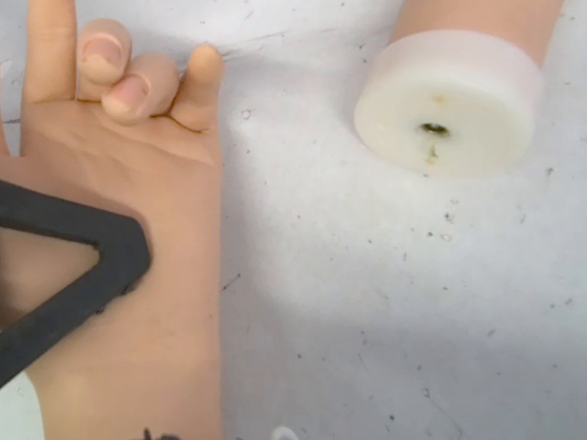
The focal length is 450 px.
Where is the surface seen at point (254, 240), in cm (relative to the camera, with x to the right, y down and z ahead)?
(-1.6, 0.7, 17.5)

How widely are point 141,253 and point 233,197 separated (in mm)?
60

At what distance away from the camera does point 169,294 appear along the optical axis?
0.429ft

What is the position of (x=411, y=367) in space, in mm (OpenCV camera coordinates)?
(35, 44, 167)

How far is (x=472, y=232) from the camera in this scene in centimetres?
18.2

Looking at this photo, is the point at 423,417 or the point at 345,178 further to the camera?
the point at 345,178

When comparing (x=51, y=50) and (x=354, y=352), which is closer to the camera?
(x=51, y=50)

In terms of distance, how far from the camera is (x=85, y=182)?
13.2 centimetres

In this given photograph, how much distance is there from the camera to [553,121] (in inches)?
7.68

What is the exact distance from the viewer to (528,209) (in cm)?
18.5

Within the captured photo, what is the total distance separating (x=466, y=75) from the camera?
0.144 metres

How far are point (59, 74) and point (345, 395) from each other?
0.140 meters

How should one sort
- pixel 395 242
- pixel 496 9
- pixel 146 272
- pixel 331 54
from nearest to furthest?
pixel 146 272
pixel 496 9
pixel 395 242
pixel 331 54

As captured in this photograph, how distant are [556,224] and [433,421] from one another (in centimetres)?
7.4

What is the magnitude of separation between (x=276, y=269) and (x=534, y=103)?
0.285ft

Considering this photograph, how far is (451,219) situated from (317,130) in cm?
5.5

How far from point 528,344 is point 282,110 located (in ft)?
0.359

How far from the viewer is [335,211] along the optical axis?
0.592 feet

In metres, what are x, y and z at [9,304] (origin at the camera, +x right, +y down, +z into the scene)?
(-0.076, 0.022, 0.108)

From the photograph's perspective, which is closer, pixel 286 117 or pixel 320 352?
pixel 320 352

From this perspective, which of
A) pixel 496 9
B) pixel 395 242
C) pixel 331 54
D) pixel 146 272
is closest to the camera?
pixel 146 272

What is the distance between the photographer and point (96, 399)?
0.113 metres

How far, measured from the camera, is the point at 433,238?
18.0 centimetres
